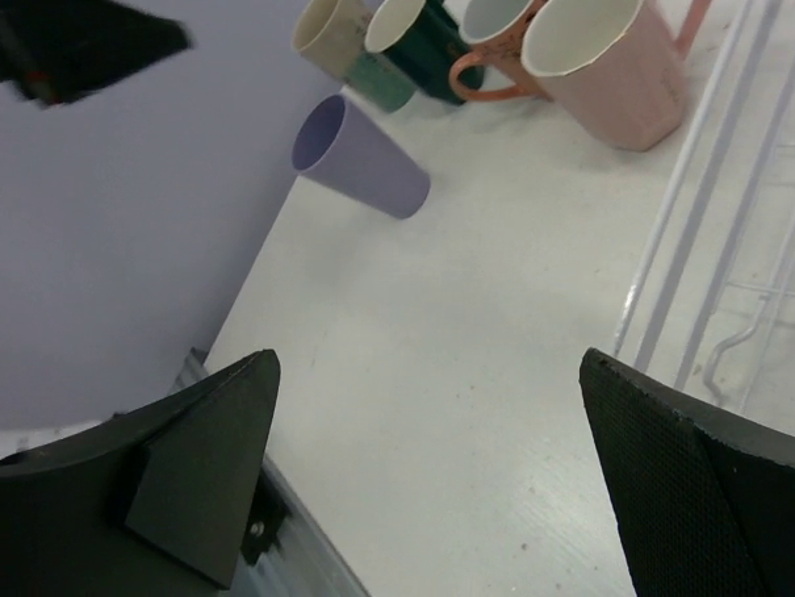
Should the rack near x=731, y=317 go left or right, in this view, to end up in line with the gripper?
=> left
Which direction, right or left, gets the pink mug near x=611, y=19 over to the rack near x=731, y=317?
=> right
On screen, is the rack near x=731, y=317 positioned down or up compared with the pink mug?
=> down
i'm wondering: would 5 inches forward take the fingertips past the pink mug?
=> no
